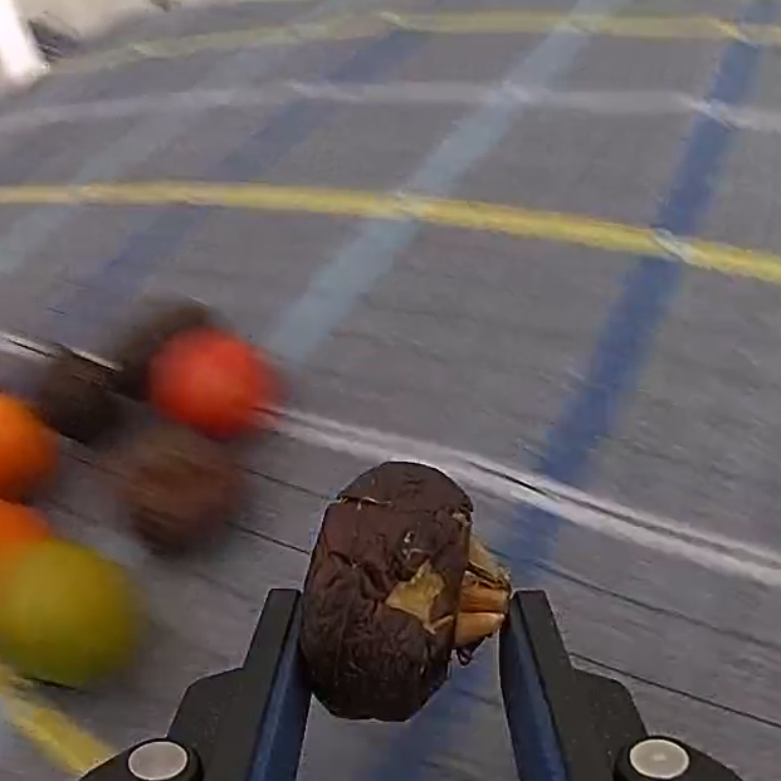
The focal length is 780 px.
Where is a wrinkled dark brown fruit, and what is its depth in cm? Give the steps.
Location: (406, 591)
Opposite edges: (321, 527), (453, 656)
Size in pixels = √((453 - 321)² + (656 - 527)²) = 185 px
Physical size ≈ 2.6 cm
Distance = focal length × physical size / size in pixels = 780 × 2.6 / 185 = 11.0 cm
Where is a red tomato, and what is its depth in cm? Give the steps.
Location: (210, 381)
Opposite edges: (156, 356), (272, 408)
Size in pixels = √((272 - 156)² + (408 - 356)²) = 127 px
Physical size ≈ 3.7 cm
Distance = focal length × physical size / size in pixels = 780 × 3.7 / 127 = 22.7 cm
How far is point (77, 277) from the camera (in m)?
0.314
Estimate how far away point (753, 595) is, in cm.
15.4
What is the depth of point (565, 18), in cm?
41.8
